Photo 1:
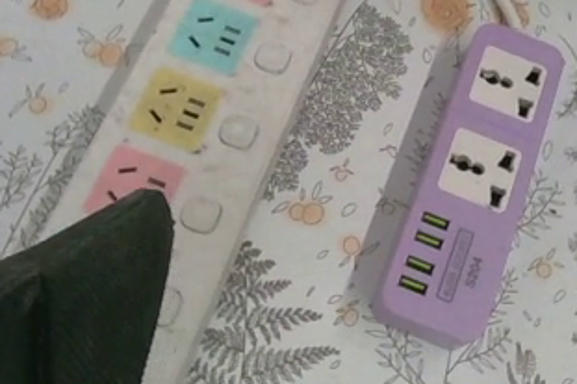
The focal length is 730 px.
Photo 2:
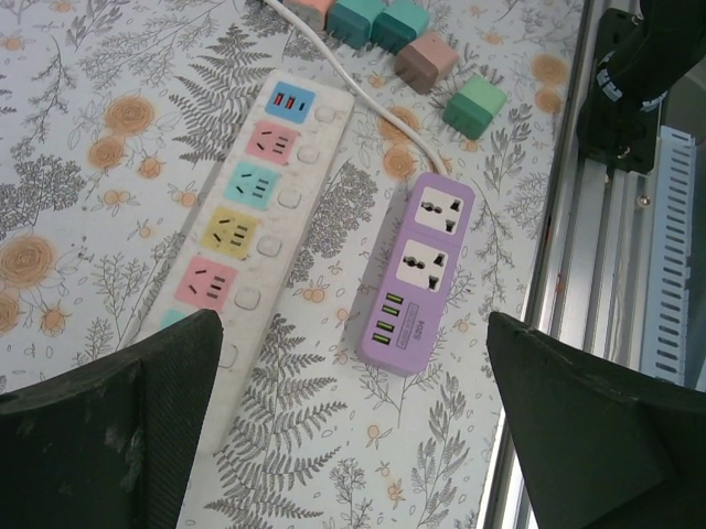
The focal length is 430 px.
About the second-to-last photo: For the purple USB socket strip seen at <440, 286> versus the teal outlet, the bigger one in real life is the purple USB socket strip.
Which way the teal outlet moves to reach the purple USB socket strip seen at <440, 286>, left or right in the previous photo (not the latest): right.
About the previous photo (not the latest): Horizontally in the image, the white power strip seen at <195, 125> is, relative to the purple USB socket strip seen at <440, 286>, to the left.
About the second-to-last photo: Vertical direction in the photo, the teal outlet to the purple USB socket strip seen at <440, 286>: down.
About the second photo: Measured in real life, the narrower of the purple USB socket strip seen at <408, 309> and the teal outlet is the teal outlet.
